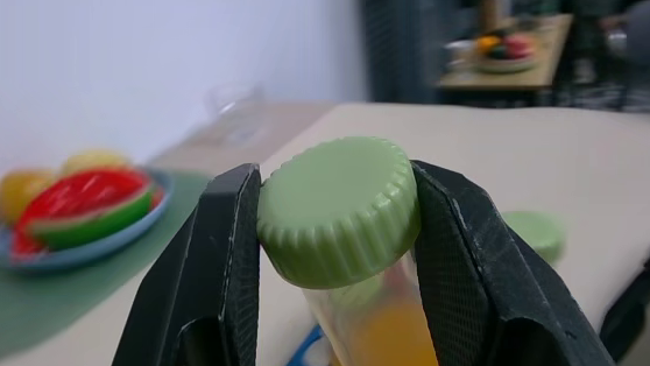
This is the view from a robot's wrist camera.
Query: For my lab report, what is the width of the green cap at x=339, y=212 (cm)?
Result: 3 centimeters
Query: Give me the range from the camera to the green cap at x=339, y=212. Answer in cm.
Result: 8 centimeters
